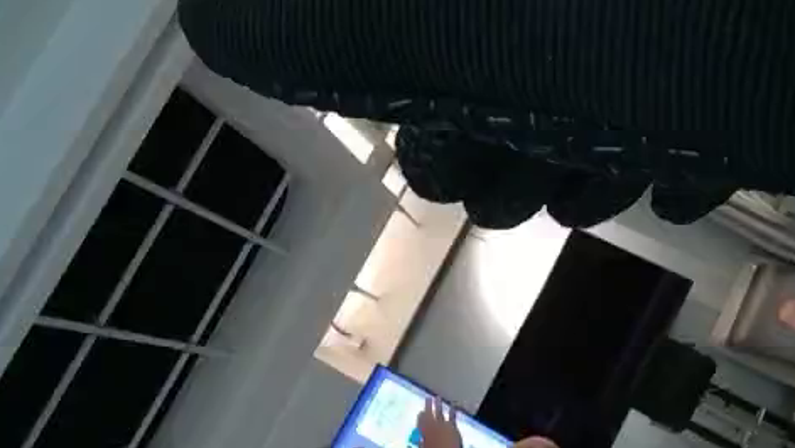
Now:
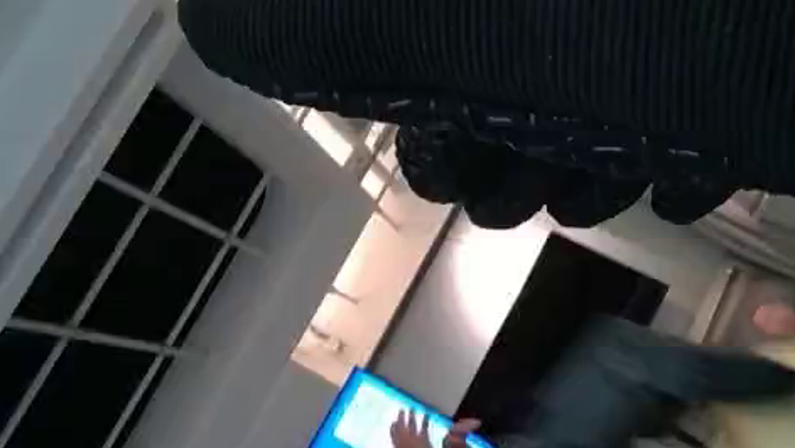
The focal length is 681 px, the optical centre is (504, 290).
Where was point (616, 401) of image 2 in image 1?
moved
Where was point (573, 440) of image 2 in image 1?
moved
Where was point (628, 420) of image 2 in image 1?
moved
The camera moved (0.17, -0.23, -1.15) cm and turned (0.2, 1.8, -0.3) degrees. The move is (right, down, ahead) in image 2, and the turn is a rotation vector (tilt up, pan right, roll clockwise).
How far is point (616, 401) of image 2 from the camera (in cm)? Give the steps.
In image 1: it moved, so can't triangulate
Depth by eye ≈ 20.0 cm
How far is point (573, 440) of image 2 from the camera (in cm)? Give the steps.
In image 1: it moved, so can't triangulate
Depth by eye ≈ 20.5 cm
